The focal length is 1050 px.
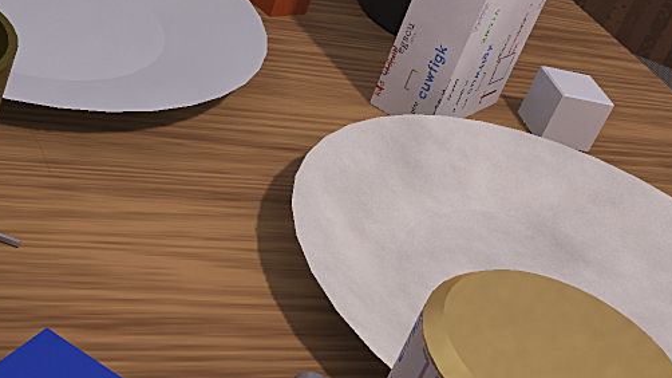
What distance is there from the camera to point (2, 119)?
468 mm

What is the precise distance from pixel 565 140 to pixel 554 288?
36.1cm

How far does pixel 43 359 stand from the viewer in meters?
0.312

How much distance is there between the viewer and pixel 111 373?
31.7 cm

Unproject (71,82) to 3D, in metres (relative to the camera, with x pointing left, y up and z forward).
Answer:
(0.129, 0.052, 0.506)

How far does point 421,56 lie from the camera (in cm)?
58.1

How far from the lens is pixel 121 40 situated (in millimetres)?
562

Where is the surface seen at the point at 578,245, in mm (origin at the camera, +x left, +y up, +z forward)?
(-122, -29, 542)

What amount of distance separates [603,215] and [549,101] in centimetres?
9.6

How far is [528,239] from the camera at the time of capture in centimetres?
53.1

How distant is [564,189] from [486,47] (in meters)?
0.091

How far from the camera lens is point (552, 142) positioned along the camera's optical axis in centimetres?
58.5

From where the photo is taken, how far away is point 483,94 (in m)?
0.637

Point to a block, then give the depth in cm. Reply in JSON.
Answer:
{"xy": [565, 107], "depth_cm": 62.6}
